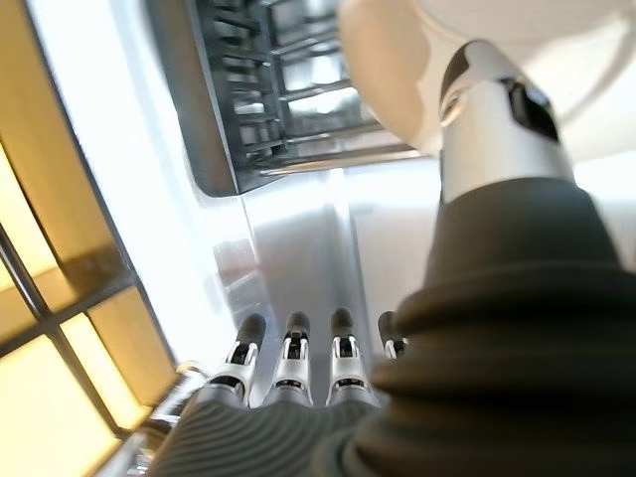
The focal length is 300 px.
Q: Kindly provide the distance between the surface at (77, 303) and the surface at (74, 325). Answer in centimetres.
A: That's roughly 1.6 centimetres.
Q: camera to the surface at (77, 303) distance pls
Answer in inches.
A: That's 9.1 inches.
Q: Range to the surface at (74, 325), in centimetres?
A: 22.9 centimetres from the camera.
